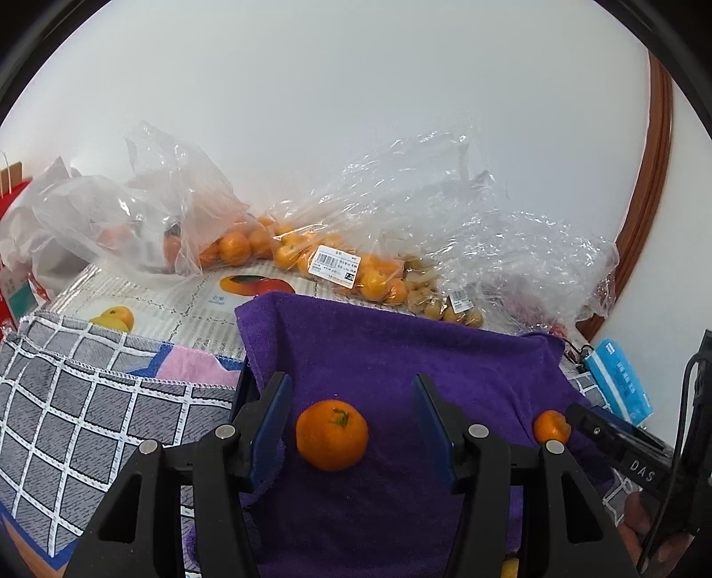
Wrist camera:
If you measured straight from point [260, 113] to point [342, 377] with a ruler, what would you get?
(A) 549 mm
(B) 885 mm
(C) 340 mm
(C)
What's the distance from my viewpoint to point [483, 154]?
(A) 229 mm
(B) 464 mm
(C) 326 mm
(C)
As seen in the photo, which lies farther from the camera: point [500, 391] or point [289, 136]?
(A) point [500, 391]
(B) point [289, 136]
(B)
What's the z-distance of point [556, 372] from the camera?
(A) 247 mm
(B) 397 mm
(A)
If I'm looking through this camera, how far away is point [260, 113]?
(A) 717 mm
(B) 280 mm
(C) 448 mm
(B)
Can you tell how far point [560, 246] is from the camera?
(A) 1077 mm
(B) 2299 mm
(C) 237 mm
(D) 505 mm
(C)
is point [342, 377] further away than 100 mm from cam
(A) No
(B) Yes
(B)
